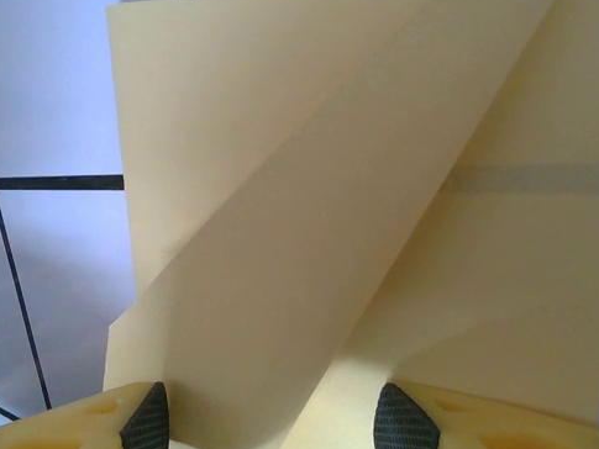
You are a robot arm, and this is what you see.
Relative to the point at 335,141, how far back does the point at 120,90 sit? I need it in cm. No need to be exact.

4 cm

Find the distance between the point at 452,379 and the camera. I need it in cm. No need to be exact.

8 cm

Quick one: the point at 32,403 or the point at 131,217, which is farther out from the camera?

the point at 32,403

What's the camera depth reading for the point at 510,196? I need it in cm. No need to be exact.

7 cm

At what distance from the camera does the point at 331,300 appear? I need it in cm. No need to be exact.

8 cm

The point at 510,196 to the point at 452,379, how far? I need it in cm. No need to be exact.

3 cm

